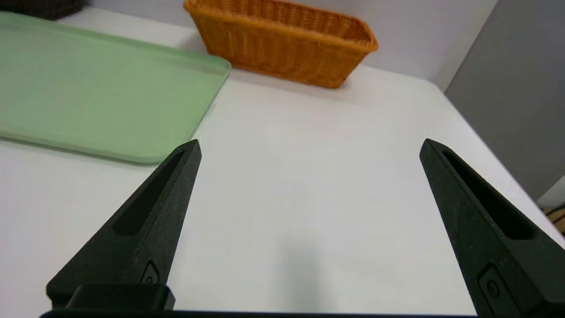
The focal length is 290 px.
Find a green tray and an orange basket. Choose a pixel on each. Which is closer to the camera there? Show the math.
Green tray: pixel (107, 95), depth ~ 33.7 cm
Orange basket: pixel (281, 39), depth ~ 40.7 cm
Compare the depths: 33.7 < 40.7
Answer: green tray
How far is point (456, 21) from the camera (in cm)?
54.9
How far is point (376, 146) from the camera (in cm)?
36.6
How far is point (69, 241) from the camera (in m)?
0.194
